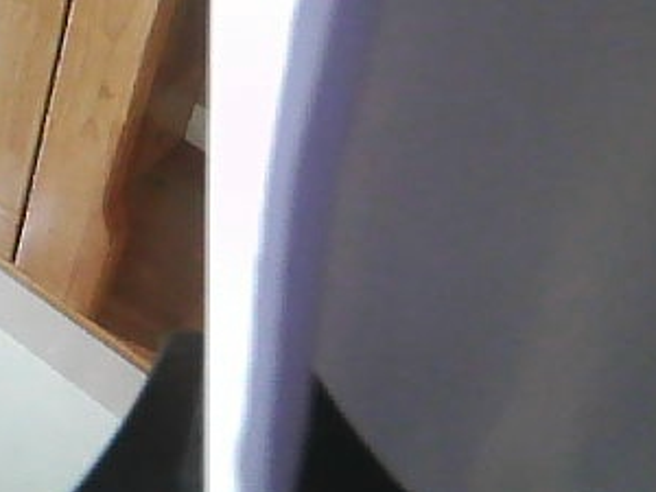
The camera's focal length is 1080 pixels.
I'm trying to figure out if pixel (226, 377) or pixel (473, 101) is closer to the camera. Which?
pixel (226, 377)
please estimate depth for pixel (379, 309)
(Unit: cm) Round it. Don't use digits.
thirty-two centimetres
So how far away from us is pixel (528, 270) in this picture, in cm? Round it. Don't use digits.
thirty-four centimetres
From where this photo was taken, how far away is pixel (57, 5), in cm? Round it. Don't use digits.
sixty-six centimetres
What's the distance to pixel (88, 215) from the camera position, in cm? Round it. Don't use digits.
seventy-nine centimetres
